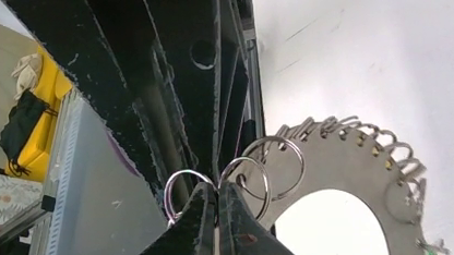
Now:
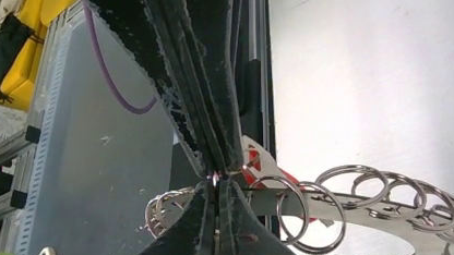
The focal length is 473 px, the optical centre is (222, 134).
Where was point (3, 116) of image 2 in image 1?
[21, 188]
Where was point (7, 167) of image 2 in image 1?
[24, 237]
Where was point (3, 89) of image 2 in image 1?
[21, 162]
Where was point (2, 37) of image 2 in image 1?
[19, 113]
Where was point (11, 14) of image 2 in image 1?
[27, 90]
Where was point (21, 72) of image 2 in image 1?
[37, 144]
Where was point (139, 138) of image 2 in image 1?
[147, 200]
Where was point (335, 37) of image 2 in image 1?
[319, 94]
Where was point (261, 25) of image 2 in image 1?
[253, 88]
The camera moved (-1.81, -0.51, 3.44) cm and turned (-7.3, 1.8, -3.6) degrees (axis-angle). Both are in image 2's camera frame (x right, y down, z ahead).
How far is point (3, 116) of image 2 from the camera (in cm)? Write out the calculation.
Same point in image 1: (21, 188)
Lens distortion: small
Corrected for the turn = (21, 188) rotated by (7.3, -1.8, 3.6) degrees = (3, 115)
Parallax in y = 115 - 116 = -1 px, too small to triangulate
Depth by eye ~ 245.1 cm
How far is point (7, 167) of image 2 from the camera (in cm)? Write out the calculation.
Same point in image 1: (24, 237)
Lens distortion: small
Corrected for the turn = (24, 237) rotated by (7.3, -1.8, 3.6) degrees = (6, 163)
Parallax in y = 163 - 167 = -4 px, too small to triangulate
Depth by eye ~ 93.7 cm
